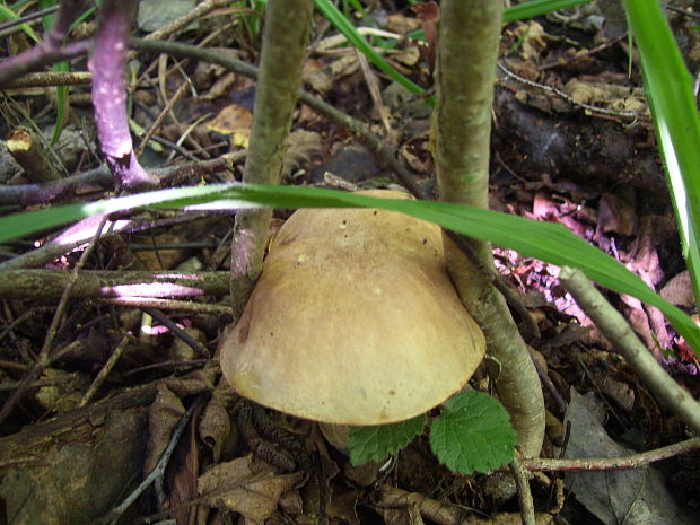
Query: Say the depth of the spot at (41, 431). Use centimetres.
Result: The depth is 40.5 centimetres.
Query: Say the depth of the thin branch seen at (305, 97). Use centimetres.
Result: The depth is 35.7 centimetres.
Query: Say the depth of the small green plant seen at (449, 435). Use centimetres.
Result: The depth is 35.8 centimetres.
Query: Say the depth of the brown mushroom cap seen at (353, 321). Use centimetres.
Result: The depth is 32.3 centimetres.
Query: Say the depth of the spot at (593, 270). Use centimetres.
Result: The depth is 29.9 centimetres.
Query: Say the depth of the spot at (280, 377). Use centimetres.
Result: The depth is 32.0 centimetres.
